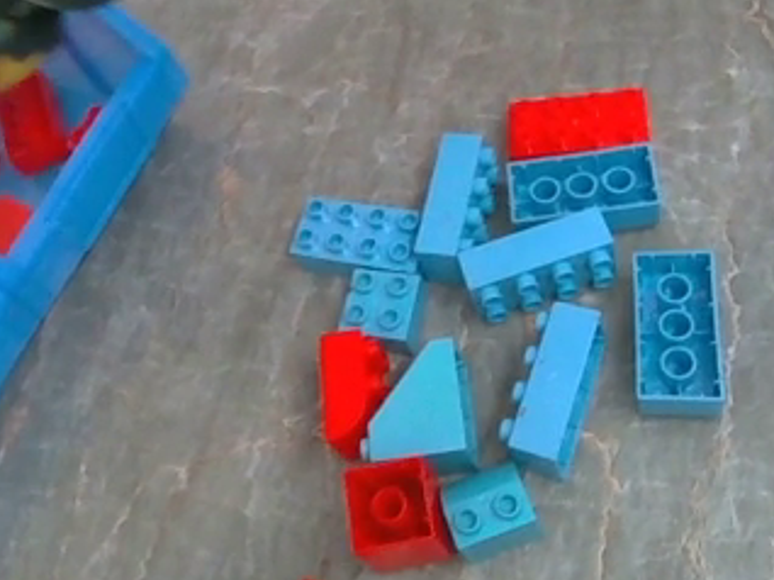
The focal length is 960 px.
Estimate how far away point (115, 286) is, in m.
0.505
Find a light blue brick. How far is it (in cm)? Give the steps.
Pixel: (556, 393)
Edges: (530, 466), (580, 308)
Size in pixels = √((580 - 530)² + (466 - 308)²) = 166 px
Physical size ≈ 6.6 cm
Depth = focal length × physical size / size in pixels = 960 × 6.6 / 166 = 38.2 cm
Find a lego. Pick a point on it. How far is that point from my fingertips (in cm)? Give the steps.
Where the fingertips would meet: at (321, 542), depth ≈ 9.4 cm
Lego: at (561, 257), depth ≈ 40.0 cm
Ahead = object depth - fingertip depth = 40.0 - 9.4 = 30.6 cm
Right of the fingertips ≈ 10.4 cm
Down from the fingertips ≈ -0.6 cm
Distance = √(ahead² + right² + down²) = √(30.6² + 10.4² + (-0.6)²) = 32.3 cm
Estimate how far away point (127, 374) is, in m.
0.474
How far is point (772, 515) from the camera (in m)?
0.354
